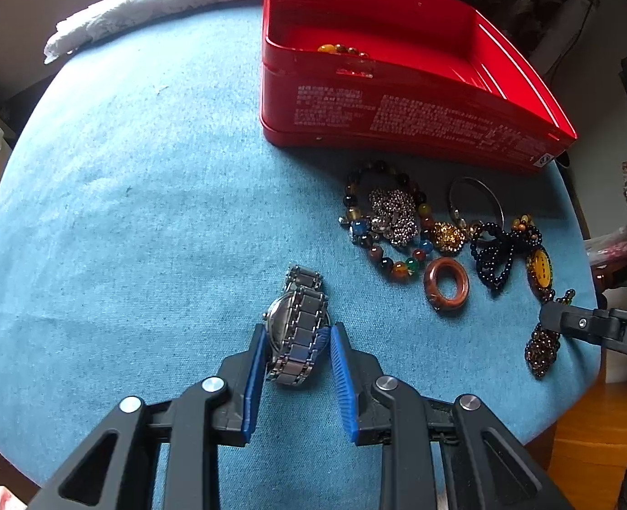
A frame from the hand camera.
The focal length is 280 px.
nearest pick (the point at column 502, row 89, the open red tin box at column 390, row 100) - the open red tin box at column 390, row 100
the silver metal watch at column 297, row 327 observed depth - 0.113 metres
measured depth of the point at column 455, row 68 - 0.234 metres
front-most of the point at column 108, row 234, the point at column 244, row 384 - the point at column 244, row 384
the point at column 457, row 238 depth estimate - 0.153 metres
the point at column 467, row 65-the point at column 229, row 335 closer to camera - the point at column 229, row 335
